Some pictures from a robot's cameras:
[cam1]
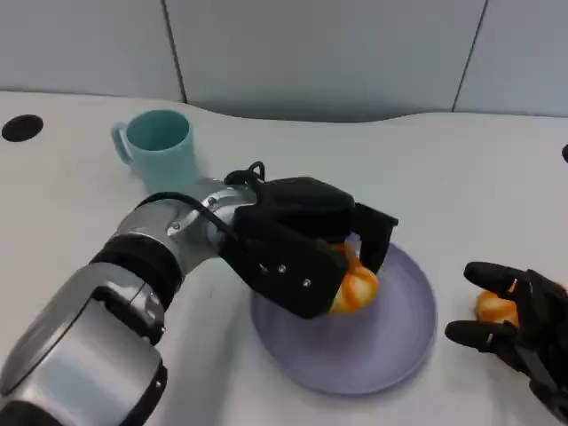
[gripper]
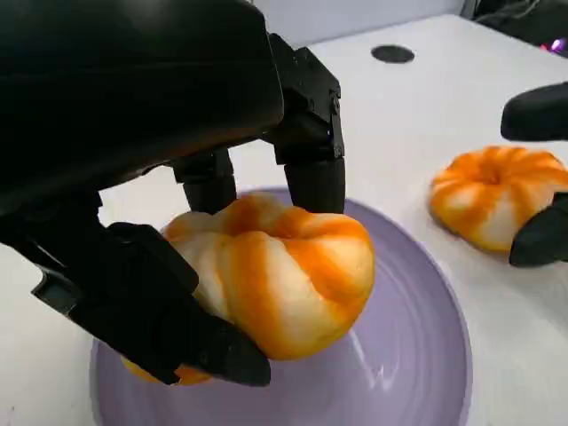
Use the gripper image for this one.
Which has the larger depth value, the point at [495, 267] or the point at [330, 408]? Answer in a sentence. Of the point at [495, 267] and the point at [330, 408], the more distant from the viewpoint is the point at [495, 267].
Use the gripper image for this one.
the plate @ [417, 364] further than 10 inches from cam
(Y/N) N.
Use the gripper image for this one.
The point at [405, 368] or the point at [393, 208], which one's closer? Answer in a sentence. Of the point at [393, 208] and the point at [405, 368], the one in front from the camera's view is the point at [405, 368].
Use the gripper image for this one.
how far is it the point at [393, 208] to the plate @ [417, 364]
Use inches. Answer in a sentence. The distance separating the point at [393, 208] and the plate @ [417, 364] is roughly 5.0 inches.
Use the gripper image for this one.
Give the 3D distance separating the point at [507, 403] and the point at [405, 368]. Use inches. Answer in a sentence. The segment joining the point at [507, 403] and the point at [405, 368] has a length of 2.2 inches.
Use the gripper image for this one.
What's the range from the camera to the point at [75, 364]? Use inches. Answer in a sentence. Looking through the camera, the point at [75, 364] is about 7.9 inches away.
